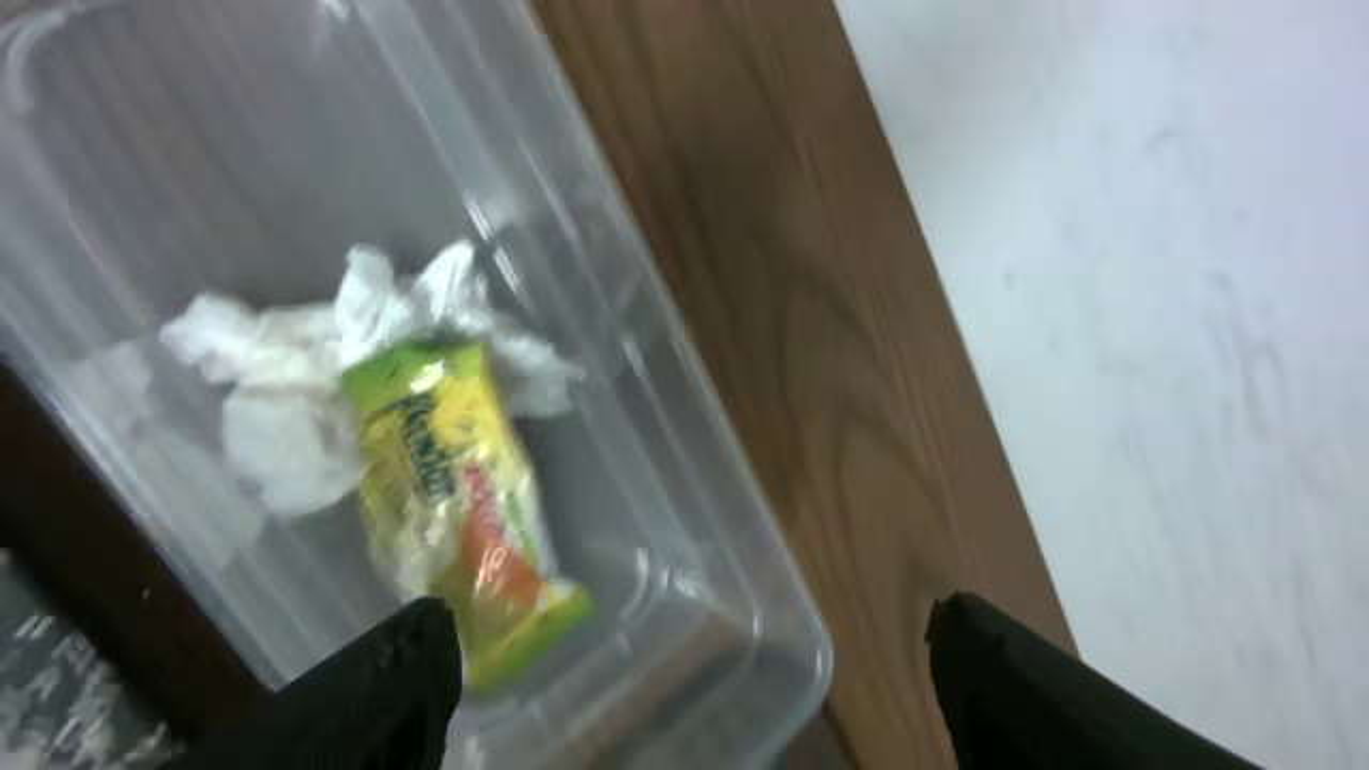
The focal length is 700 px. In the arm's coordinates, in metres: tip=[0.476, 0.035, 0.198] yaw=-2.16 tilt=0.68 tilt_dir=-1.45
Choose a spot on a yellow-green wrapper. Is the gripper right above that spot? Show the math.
Yellow-green wrapper: pixel (450, 503)
Spot straight below the gripper: (430, 469)
Offset right in the picture ≈ 0.008 m
Offset up in the picture ≈ -0.013 m
Picture right, in the arm's axes = (cos(yaw), sin(yaw)) = (cos(-2.16), sin(-2.16)) = (-0.556, -0.831)
Picture up, in the arm's axes = (-sin(yaw), cos(yaw)) = (0.831, -0.556)
Move = offset right × picture right + offset up × picture up = 0.008 × (-0.556, -0.831) + (-0.013) × (0.831, -0.556) = (-0.015, 0.001) m
Target = tip + move = (0.476, 0.035) + (-0.015, 0.001) = (0.461, 0.036) m
Length of the move = √((-0.015)² + 0.001²) = 0.015 m
Lined up (within 0.02 m)? 0.015 < 0.02, so yes
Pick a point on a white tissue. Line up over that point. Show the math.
White tissue: pixel (279, 386)
Spot straight below the gripper: (430, 469)
Offset right in the picture ≈ -0.045 m
Offset up in the picture ≈ 0.029 m
Picture right, in the arm's axes = (cos(yaw), sin(yaw)) = (cos(-2.16), sin(-2.16)) = (-0.556, -0.831)
Picture up, in the arm's axes = (-sin(yaw), cos(yaw)) = (0.831, -0.556)
Move = offset right × picture right + offset up × picture up = -0.045 × (-0.556, -0.831) + 0.029 × (0.831, -0.556) = (0.049, 0.021) m
Target = tip + move = (0.476, 0.035) + (0.049, 0.021) = (0.525, 0.056) m
Length of the move = √(0.049² + 0.021²) = 0.053 m
Lined up before the move (within 0.02 m)? 0.053 ≥ 0.02, so no
